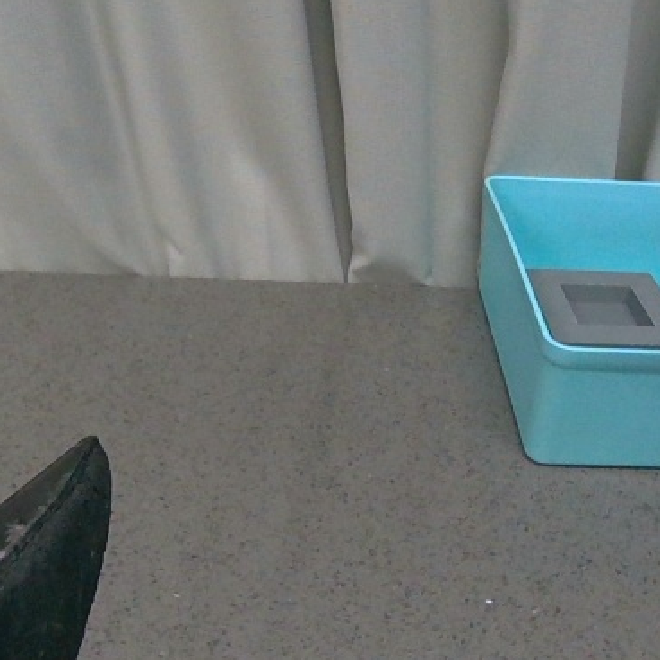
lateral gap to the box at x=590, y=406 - right: 14.5 centimetres
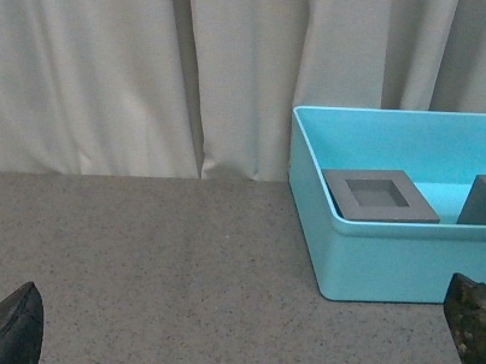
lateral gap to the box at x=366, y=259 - right: 14.4 centimetres
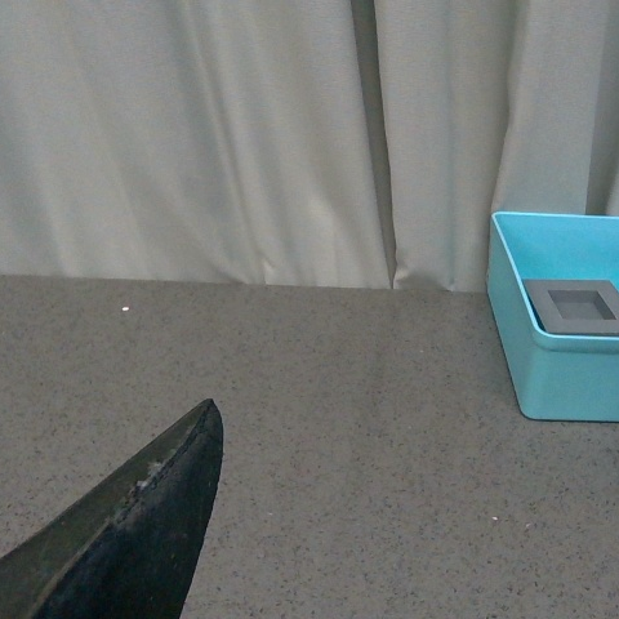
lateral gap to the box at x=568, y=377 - right: 14.4 centimetres
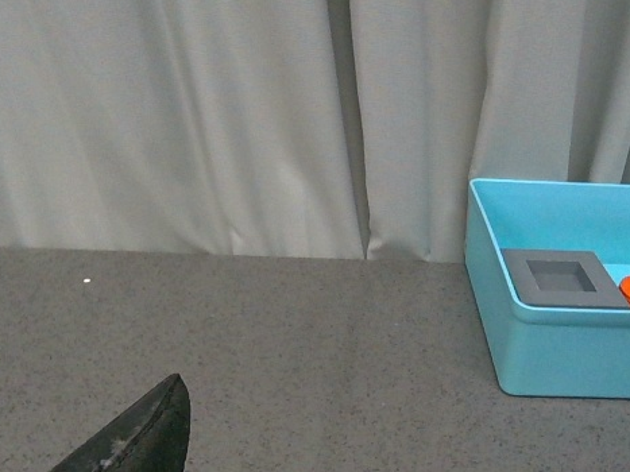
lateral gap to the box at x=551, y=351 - right: 14.5 centimetres
